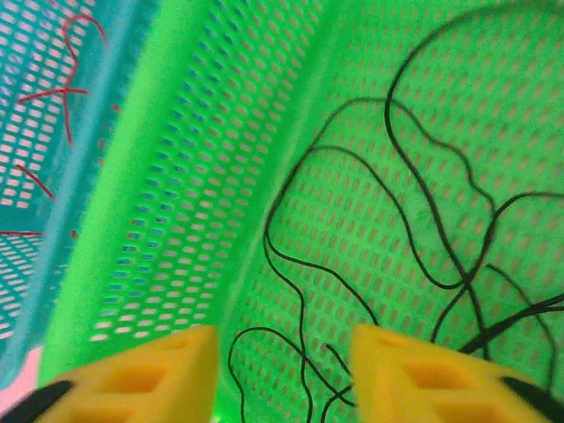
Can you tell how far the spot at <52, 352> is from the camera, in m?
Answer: Close to 0.169 meters.
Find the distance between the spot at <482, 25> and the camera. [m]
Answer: Its depth is about 0.177 meters.
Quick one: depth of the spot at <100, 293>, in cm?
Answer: About 17.3 centimeters from the camera.
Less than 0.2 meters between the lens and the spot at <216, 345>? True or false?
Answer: True
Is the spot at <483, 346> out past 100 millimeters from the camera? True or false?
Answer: True
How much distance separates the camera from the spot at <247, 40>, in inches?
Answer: It's roughly 7.3 inches from the lens.
